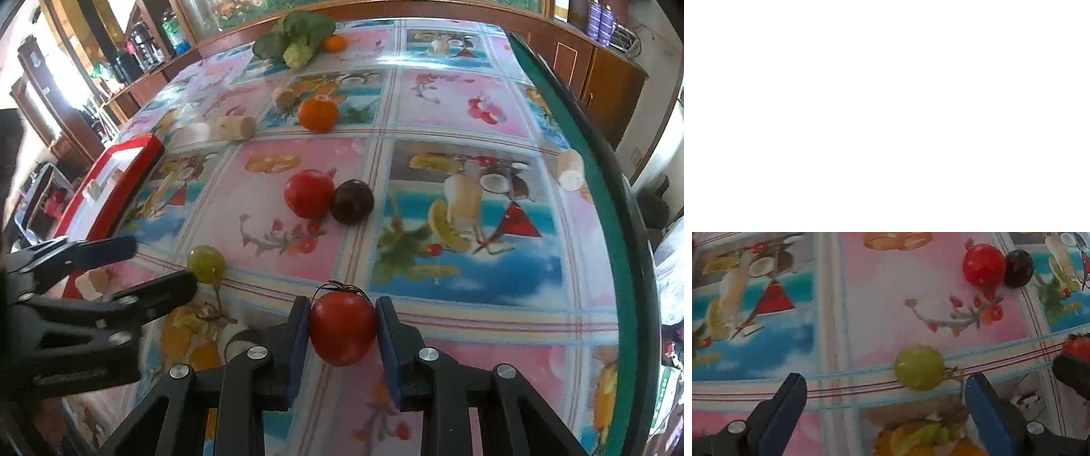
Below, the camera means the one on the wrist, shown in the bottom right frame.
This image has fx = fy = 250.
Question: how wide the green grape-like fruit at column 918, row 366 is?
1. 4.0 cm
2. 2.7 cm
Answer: 2

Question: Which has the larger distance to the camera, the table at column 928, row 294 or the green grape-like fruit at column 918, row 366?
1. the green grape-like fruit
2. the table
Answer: 2

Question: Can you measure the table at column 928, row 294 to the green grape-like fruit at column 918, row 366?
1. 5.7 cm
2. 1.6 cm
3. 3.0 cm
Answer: 1

